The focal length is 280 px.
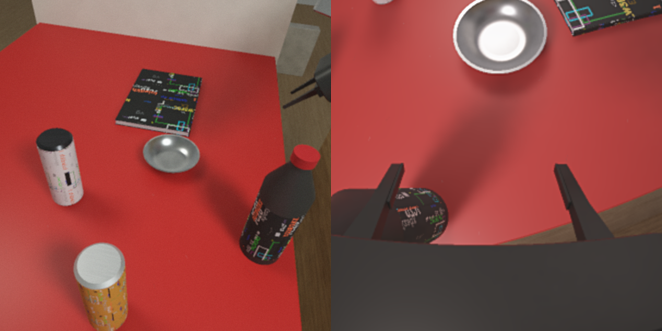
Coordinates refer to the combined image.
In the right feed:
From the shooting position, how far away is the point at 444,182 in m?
0.321

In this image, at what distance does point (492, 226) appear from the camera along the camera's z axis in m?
0.312

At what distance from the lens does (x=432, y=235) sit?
268 millimetres

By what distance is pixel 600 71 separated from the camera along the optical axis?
1.011ft

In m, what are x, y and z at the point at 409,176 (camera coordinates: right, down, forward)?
(-0.105, 0.014, 0.326)

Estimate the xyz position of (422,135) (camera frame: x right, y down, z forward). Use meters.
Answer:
(-0.090, -0.037, 0.328)

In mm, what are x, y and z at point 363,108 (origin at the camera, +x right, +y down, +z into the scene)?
(-179, -75, 340)

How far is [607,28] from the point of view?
31.0cm

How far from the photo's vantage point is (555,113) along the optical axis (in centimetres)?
31.2

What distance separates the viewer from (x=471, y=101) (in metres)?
0.323

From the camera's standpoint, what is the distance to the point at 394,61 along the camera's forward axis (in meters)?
0.339

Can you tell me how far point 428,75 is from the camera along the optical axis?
332 millimetres
